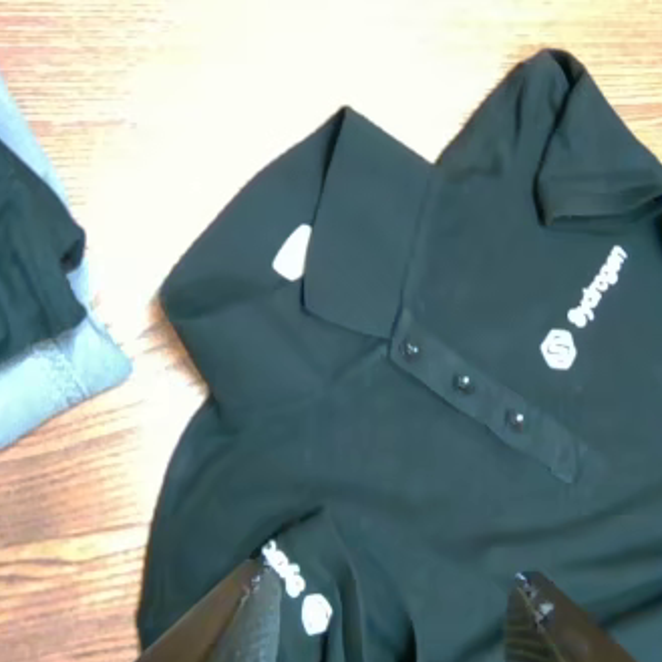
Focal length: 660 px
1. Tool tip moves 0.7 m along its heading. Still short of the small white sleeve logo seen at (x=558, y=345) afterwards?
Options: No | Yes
No
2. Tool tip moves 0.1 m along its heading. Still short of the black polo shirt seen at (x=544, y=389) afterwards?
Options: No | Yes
Yes
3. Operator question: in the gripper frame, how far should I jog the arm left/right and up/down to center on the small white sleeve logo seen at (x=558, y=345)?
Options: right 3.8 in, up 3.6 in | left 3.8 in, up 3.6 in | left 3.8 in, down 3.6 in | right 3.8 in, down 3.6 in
right 3.8 in, down 3.6 in
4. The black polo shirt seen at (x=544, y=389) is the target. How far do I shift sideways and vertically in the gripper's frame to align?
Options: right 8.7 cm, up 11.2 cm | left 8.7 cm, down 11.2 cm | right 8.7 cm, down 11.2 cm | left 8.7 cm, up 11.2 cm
right 8.7 cm, down 11.2 cm
